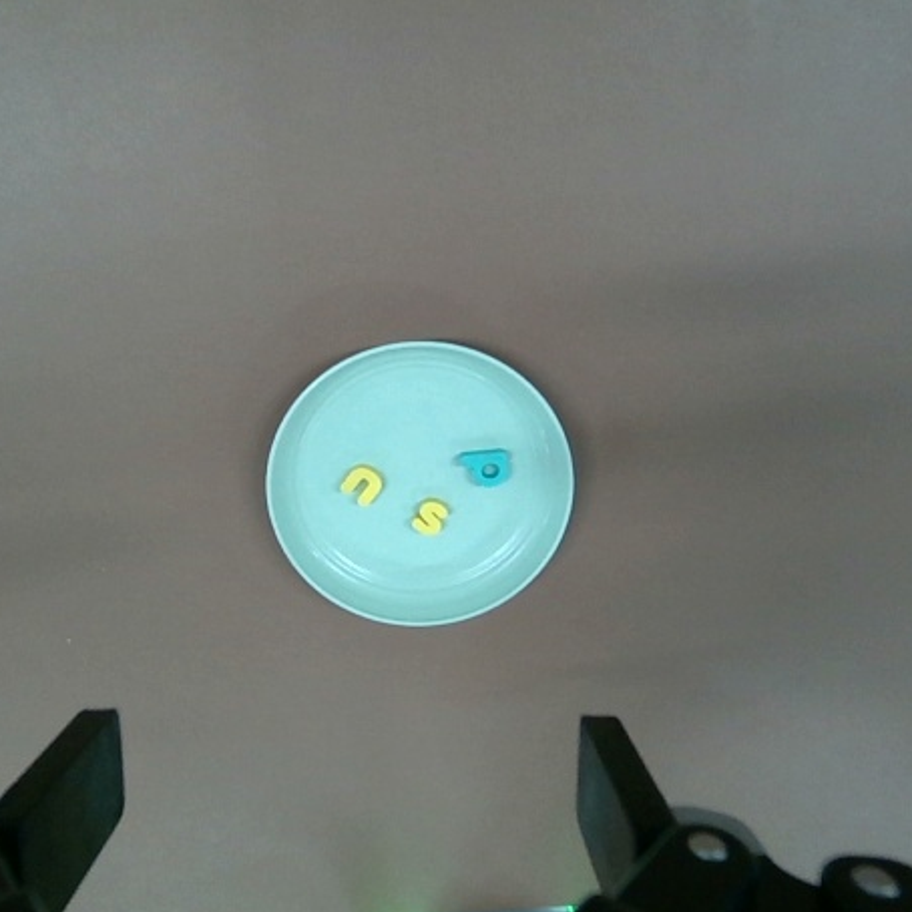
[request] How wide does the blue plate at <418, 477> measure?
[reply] Approximately 0.196 m
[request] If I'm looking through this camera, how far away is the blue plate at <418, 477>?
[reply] Approximately 0.521 m
